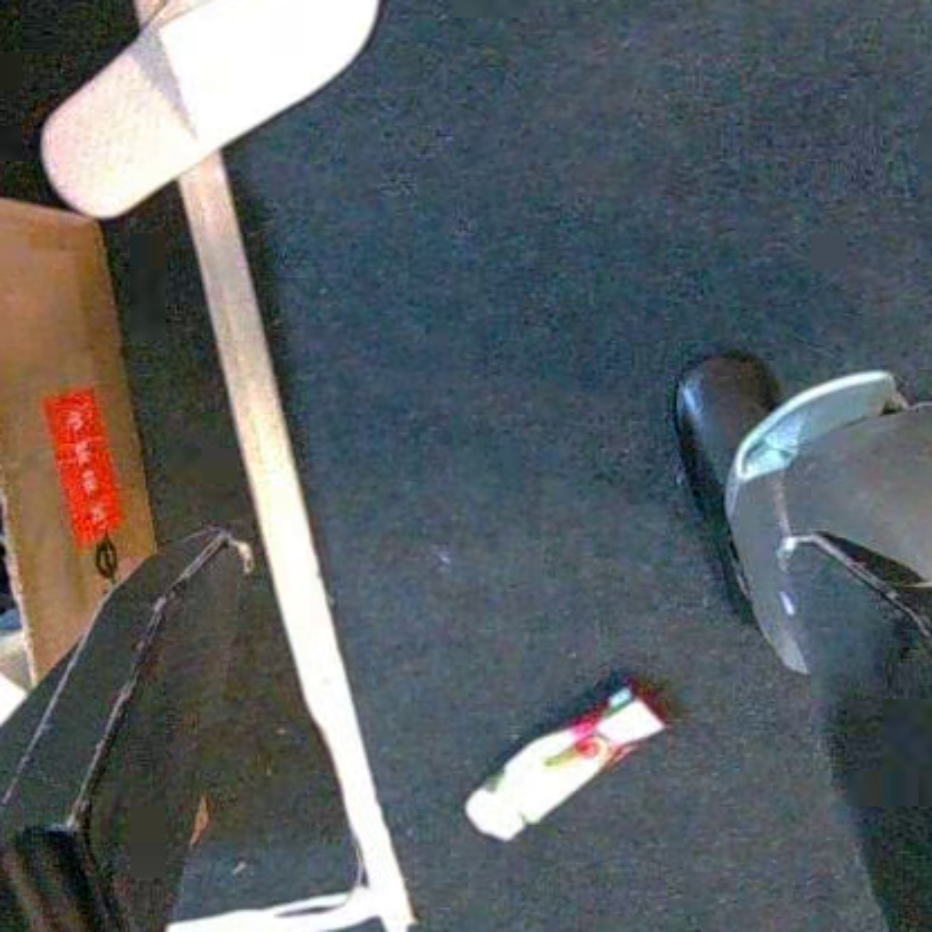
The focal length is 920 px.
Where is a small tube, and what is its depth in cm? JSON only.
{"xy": [565, 760], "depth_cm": 63.1}
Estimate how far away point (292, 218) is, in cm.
62.7
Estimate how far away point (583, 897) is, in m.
0.664
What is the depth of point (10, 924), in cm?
6.4
